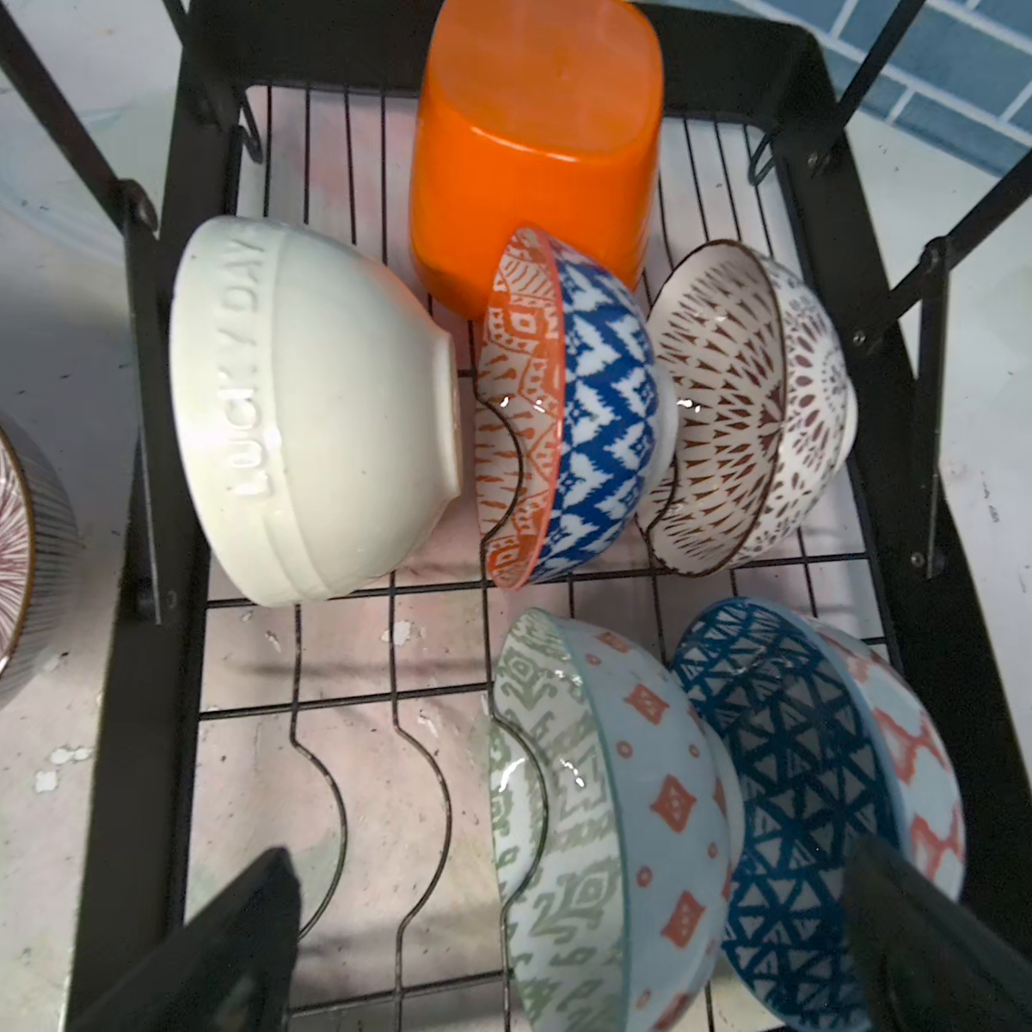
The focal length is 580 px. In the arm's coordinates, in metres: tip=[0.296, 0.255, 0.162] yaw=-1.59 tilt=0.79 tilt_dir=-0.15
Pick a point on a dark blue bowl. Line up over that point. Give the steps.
Dark blue bowl: pixel (807, 805)
Going straight down, the gripper lands at: (512, 797)
Error right in the picture ~ 0.110 m
Error up in the picture ~ -0.003 m
Picture right, in the arm's axes = (cos(yaw), sin(yaw)) = (cos(-1.59), sin(-1.59)) = (-0.019, -1.000)
Picture up, in the arm's axes = (-sin(yaw), cos(yaw)) = (1.000, -0.019)
Move = error right * picture right + error up * picture up = 0.110 * (-0.019, -1.000) + (-0.003) * (1.000, -0.019) = (-0.005, -0.110) m
Goal = tip + move = (0.296, 0.255) + (-0.005, -0.110) = (0.291, 0.145) m
Length of the move = sqrt((-0.005)**2 + (-0.110)**2) = 0.110 m
Lined up to begin with (within 0.02 m)? 0.110 >= 0.02, so no
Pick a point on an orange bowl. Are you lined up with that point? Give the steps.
Orange bowl: pixel (534, 143)
Going straight down, the gripper lands at: (512, 797)
Error right in the picture ~ -0.002 m
Error up in the picture ~ 0.197 m
Picture right, in the arm's axes = (cos(yaw), sin(yaw)) = (cos(-1.59), sin(-1.59)) = (-0.019, -1.000)
Picture up, in the arm's axes = (-sin(yaw), cos(yaw)) = (1.000, -0.019)
Move = error right * picture right + error up * picture up = -0.002 * (-0.019, -1.000) + 0.197 * (1.000, -0.019) = (0.197, -0.002) m
Goal = tip + move = (0.296, 0.255) + (0.197, -0.002) = (0.493, 0.253) m
Length of the move = sqrt(0.197**2 + (-0.002)**2) = 0.197 m
Lined up (within 0.02 m)? 0.197 >= 0.02, so no
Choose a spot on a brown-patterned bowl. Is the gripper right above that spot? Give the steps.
Brown-patterned bowl: pixel (753, 402)
Going straight down, the gripper lands at: (512, 797)
Error right in the picture ~ 0.098 m
Error up in the picture ~ 0.148 m
Picture right, in the arm's axes = (cos(yaw), sin(yaw)) = (cos(-1.59), sin(-1.59)) = (-0.019, -1.000)
Picture up, in the arm's axes = (-sin(yaw), cos(yaw)) = (1.000, -0.019)
Move = error right * picture right + error up * picture up = 0.098 * (-0.019, -1.000) + 0.148 * (1.000, -0.019) = (0.146, -0.101) m
Goal = tip + move = (0.296, 0.255) + (0.146, -0.101) = (0.442, 0.154) m
Length of the move = sqrt(0.146**2 + (-0.101)**2) = 0.178 m
Lined up (within 0.02 m)? 0.178 >= 0.02, so no
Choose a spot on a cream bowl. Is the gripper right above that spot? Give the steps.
Cream bowl: pixel (306, 411)
Going straight down, the gripper lands at: (512, 797)
Error right in the picture ~ -0.059 m
Error up in the picture ~ 0.092 m
Picture right, in the arm's axes = (cos(yaw), sin(yaw)) = (cos(-1.59), sin(-1.59)) = (-0.019, -1.000)
Picture up, in the arm's axes = (-sin(yaw), cos(yaw)) = (1.000, -0.019)
Move = error right * picture right + error up * picture up = -0.059 * (-0.019, -1.000) + 0.092 * (1.000, -0.019) = (0.093, 0.057) m
Goal = tip + move = (0.296, 0.255) + (0.093, 0.057) = (0.389, 0.312) m
Length of the move = sqrt(0.093**2 + 0.057**2) = 0.109 m
Lined up (within 0.02 m)? 0.109 >= 0.02, so no
